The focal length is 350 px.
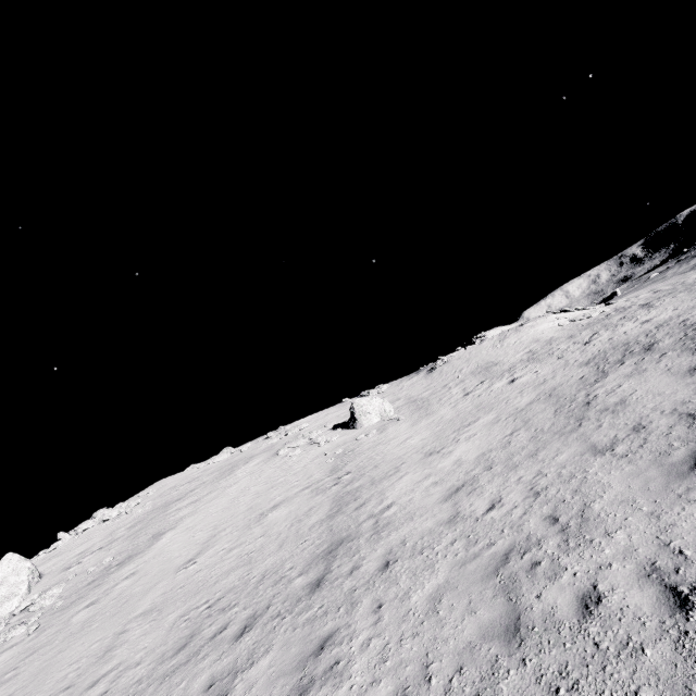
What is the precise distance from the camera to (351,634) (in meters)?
7.00

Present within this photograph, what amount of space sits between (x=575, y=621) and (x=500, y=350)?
30.6 metres

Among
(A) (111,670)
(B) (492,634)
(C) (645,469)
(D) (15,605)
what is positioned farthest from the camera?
(D) (15,605)

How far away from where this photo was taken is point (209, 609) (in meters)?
11.0

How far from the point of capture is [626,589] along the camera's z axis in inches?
194

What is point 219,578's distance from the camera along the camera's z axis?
12805 millimetres

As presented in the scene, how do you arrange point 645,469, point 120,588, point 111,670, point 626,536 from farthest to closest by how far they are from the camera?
point 120,588
point 111,670
point 645,469
point 626,536

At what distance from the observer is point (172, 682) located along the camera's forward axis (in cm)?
835

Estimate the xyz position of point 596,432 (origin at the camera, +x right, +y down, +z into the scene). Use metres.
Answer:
(7.15, 2.43, 10.02)

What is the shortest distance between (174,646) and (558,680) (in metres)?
10.3

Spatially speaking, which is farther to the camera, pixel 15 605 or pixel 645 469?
pixel 15 605

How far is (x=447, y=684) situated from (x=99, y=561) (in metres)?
23.1

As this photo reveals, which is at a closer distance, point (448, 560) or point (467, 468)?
point (448, 560)

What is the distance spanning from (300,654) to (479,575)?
401 centimetres

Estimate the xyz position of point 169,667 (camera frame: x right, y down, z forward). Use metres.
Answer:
(-4.64, 8.28, 9.03)

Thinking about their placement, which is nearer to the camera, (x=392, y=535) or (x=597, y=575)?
(x=597, y=575)

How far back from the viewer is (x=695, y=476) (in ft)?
20.7

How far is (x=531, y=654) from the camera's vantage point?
4.76 m

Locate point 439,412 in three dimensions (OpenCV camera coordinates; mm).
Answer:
(5735, 4038, 21719)

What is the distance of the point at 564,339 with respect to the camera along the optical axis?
87.0 feet

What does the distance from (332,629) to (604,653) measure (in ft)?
17.1

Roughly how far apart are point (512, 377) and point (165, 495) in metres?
27.9

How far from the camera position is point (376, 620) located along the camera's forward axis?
704 centimetres
